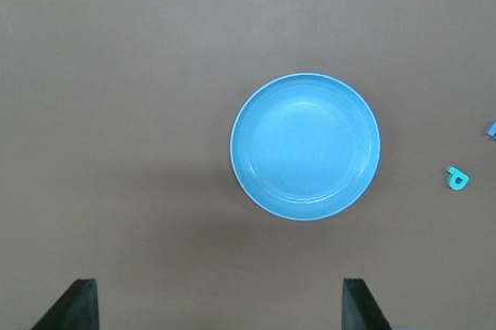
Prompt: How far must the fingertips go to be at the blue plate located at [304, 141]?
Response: Estimated at 41.3 cm.

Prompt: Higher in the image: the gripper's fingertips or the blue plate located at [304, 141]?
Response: The blue plate located at [304, 141] is higher in the image.

